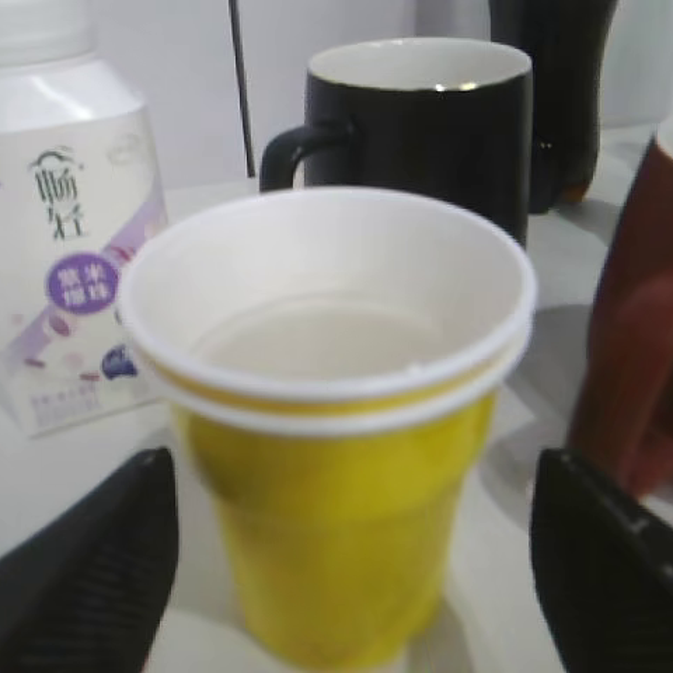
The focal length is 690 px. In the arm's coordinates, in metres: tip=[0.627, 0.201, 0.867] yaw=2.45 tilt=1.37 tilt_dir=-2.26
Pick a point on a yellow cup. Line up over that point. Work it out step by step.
Yellow cup: at (335, 464)
Going straight down, the gripper lands at: (355, 618)
Gap right in the image ≈ -0.001 m
Gap up in the image ≈ -0.013 m (as if seen from straight overhead; perspective puts the point's pixel above the landing spot)
Image right, in the arm's axes = (cos(yaw), sin(yaw)) = (cos(2.45), sin(2.45)) = (-0.770, 0.638)
Image up, in the arm's axes = (-sin(yaw), cos(yaw)) = (-0.638, -0.770)
Move = gap right × image right + gap up × image up = -0.001 × (-0.770, 0.638) + (-0.013) × (-0.638, -0.770) = (0.009, 0.009) m
Goal = tip + move = (0.627, 0.201) + (0.009, 0.009) = (0.636, 0.210) m
Distance to move = √(0.009² + 0.009²) = 0.013 m
Lined up before moving (within 0.02 m)? 0.013 < 0.02, so yes
